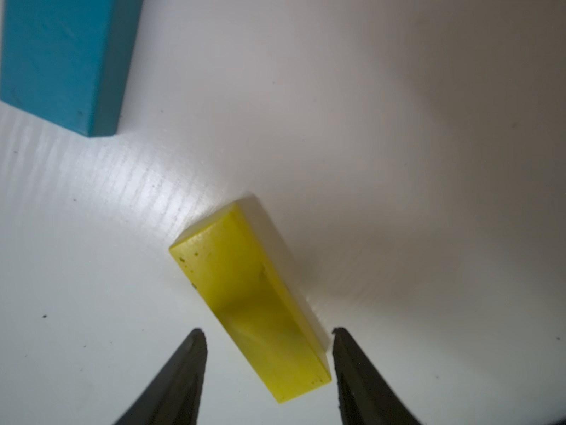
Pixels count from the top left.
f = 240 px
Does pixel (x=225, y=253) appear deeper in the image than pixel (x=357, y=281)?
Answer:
no
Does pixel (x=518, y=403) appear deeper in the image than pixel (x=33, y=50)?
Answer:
yes
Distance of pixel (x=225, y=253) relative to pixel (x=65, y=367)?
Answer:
10.8 cm
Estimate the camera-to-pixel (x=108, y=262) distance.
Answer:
9.8 cm
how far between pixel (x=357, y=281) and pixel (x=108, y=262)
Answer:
11.2 cm
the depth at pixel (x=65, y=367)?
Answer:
11.2 cm
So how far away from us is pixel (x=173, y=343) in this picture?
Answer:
11.5 cm
